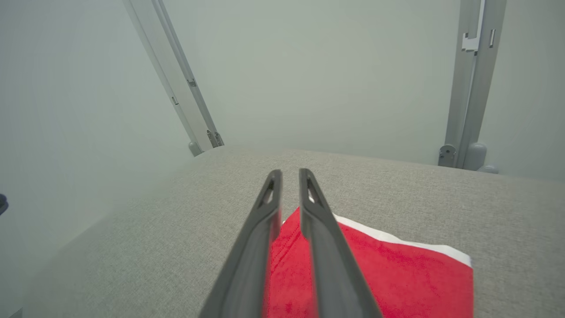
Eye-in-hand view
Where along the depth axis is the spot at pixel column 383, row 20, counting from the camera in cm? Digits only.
50.4
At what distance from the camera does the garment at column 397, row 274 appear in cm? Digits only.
16.7
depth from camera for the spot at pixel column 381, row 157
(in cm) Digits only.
68.8
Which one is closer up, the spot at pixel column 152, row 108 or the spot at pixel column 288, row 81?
spot at pixel column 288, row 81
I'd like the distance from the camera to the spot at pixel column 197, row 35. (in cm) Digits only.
85.0
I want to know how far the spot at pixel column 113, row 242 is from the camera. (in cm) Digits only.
35.7
